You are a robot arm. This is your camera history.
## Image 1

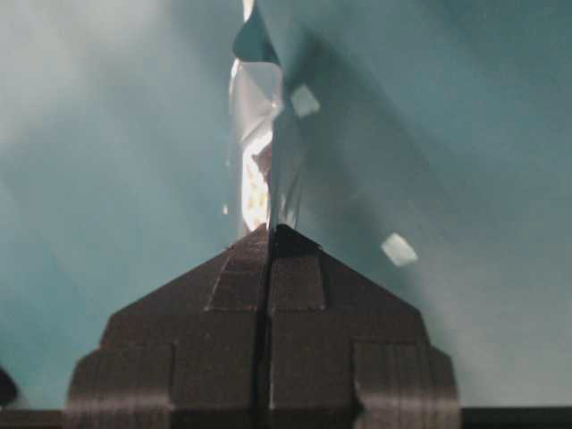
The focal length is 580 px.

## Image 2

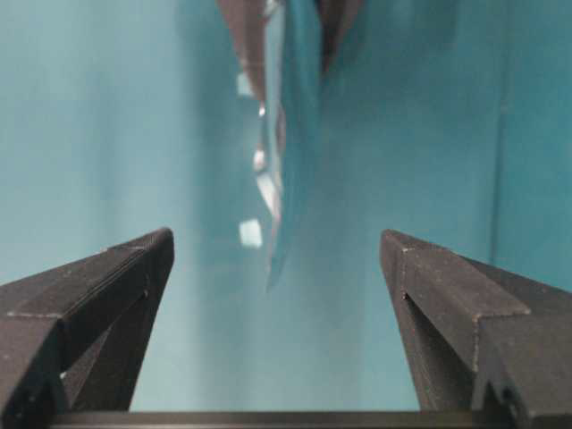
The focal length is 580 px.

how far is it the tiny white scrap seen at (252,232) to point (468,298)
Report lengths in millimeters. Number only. 265
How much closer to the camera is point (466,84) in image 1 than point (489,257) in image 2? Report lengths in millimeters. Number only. 115
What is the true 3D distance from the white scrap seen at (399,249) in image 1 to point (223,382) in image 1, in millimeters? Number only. 217
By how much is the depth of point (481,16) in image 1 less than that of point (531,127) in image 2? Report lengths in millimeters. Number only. 109
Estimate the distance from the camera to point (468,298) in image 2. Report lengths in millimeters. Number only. 100
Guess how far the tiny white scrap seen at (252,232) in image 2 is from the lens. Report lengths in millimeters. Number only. 360
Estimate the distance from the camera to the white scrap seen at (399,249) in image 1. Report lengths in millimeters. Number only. 291
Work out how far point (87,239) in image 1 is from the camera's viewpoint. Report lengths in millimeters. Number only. 340
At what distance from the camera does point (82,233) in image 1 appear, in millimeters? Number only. 340
